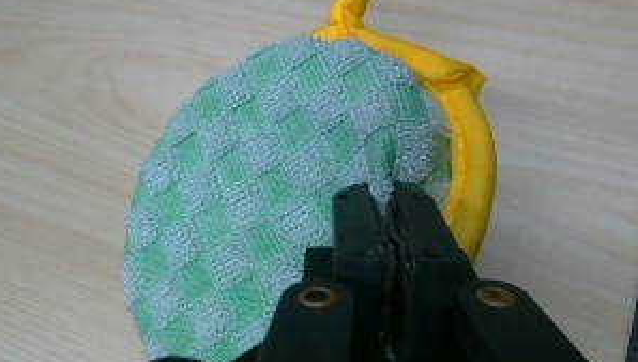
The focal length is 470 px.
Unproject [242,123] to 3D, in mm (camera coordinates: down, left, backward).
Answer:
(-17, 22, -137)

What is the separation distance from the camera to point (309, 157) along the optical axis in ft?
0.39

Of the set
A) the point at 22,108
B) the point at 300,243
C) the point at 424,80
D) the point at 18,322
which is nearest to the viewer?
the point at 300,243

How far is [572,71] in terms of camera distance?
160 mm

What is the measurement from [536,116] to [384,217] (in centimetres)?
8.8

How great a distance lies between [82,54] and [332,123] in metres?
0.15

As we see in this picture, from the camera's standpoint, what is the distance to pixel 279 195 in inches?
4.73

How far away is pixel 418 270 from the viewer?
73 millimetres

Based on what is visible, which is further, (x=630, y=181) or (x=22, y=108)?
(x=22, y=108)

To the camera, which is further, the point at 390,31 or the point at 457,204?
the point at 390,31

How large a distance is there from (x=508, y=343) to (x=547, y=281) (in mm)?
94

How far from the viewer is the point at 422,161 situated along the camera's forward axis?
0.11 metres

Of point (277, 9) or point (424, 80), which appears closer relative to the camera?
point (424, 80)

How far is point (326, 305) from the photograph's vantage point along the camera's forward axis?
69mm

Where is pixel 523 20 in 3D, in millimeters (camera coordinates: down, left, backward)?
(-59, -76, -170)

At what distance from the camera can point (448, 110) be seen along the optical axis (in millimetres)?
133

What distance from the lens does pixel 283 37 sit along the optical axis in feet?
0.63

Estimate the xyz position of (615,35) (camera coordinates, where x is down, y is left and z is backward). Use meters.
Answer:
(-0.051, -0.105, -0.160)

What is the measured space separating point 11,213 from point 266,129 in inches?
5.19

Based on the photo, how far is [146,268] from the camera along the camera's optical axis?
0.450 feet

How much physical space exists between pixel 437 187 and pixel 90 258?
135mm

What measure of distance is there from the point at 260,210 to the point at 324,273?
1.61 inches

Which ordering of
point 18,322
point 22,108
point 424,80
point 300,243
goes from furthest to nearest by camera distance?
point 22,108 → point 18,322 → point 424,80 → point 300,243
